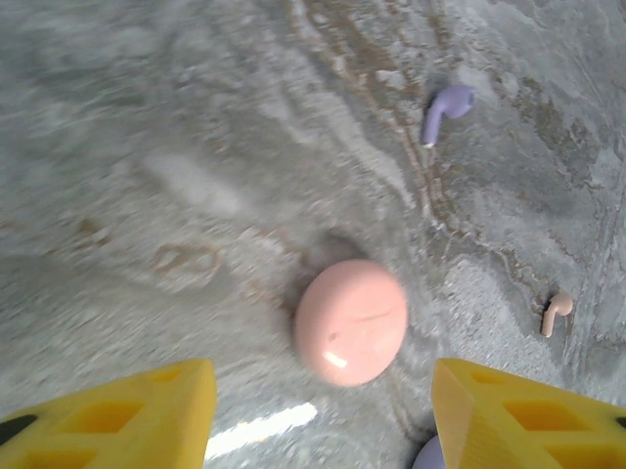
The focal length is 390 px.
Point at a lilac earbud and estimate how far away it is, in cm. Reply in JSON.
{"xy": [455, 100], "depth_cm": 17.4}
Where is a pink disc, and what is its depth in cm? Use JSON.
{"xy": [350, 317], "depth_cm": 13.8}
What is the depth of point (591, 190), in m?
0.289
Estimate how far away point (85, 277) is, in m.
0.109
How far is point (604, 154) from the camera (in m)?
0.297
